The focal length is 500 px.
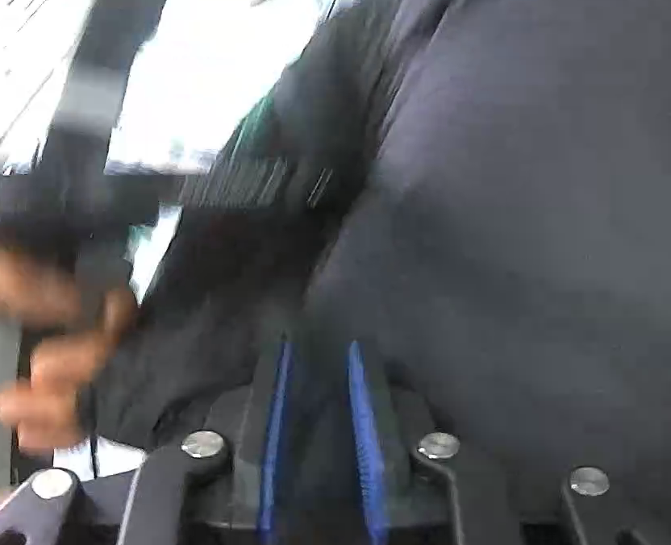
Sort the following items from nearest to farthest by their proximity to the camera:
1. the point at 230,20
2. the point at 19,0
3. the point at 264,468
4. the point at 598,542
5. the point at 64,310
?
the point at 598,542 < the point at 264,468 < the point at 64,310 < the point at 230,20 < the point at 19,0

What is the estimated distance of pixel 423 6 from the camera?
17.7 centimetres

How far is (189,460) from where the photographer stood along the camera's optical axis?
0.073m

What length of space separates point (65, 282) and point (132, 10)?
0.100m

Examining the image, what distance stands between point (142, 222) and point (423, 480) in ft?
0.383

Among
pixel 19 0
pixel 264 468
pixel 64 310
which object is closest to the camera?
pixel 264 468

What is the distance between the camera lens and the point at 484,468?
0.238 ft

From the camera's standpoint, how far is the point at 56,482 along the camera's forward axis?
64 mm

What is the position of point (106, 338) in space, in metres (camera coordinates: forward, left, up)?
(0.161, 0.081, -0.025)

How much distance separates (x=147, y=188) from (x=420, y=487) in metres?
0.123

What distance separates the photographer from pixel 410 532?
0.065 meters

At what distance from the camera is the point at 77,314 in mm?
154

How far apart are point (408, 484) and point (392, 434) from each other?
1.2 cm

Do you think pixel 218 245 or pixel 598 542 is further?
pixel 218 245

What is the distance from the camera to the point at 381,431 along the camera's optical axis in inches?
3.33

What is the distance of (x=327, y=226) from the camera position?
18.1 cm

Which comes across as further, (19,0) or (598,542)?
(19,0)

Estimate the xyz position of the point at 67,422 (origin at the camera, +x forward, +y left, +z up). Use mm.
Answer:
(158, 97, -58)

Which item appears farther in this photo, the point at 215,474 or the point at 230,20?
the point at 230,20

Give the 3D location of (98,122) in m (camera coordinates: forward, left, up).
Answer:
(0.148, 0.080, 0.049)

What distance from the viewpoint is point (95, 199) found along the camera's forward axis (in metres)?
0.140

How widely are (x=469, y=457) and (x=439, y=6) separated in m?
0.169

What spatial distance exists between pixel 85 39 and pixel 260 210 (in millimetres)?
89
